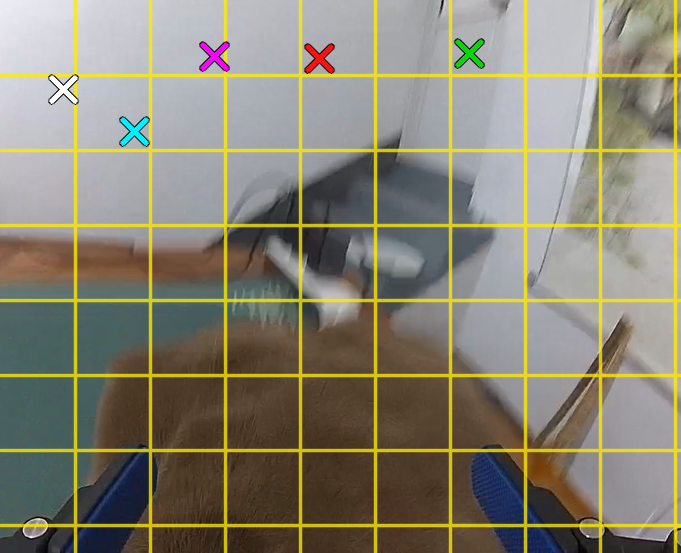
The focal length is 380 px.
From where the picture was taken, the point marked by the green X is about one hundred thirty-nine centimetres away.
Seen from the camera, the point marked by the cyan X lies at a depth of one hundred forty-one centimetres.
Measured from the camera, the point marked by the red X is one hundred fifty-seven centimetres away.
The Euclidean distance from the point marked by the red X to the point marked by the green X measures sixty-six centimetres.
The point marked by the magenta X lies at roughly one hundred forty centimetres from the camera.
